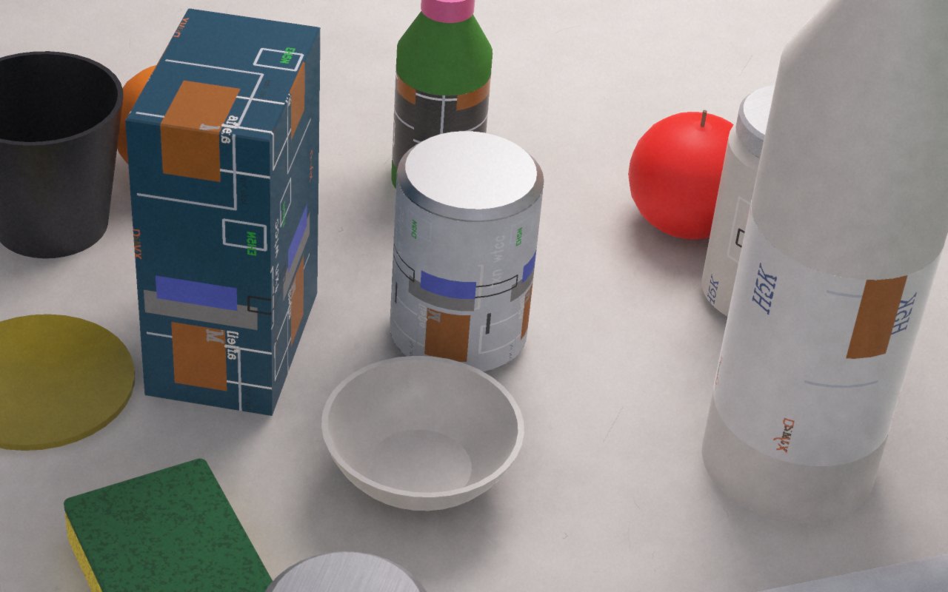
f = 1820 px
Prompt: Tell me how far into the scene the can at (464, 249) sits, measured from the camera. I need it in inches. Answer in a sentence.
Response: The z-distance from the camera to the can at (464, 249) is 35.2 inches.

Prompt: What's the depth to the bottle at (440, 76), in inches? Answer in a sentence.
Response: The range from the camera to the bottle at (440, 76) is 39.7 inches.

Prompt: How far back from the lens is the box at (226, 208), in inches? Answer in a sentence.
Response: The range from the camera to the box at (226, 208) is 33.1 inches.

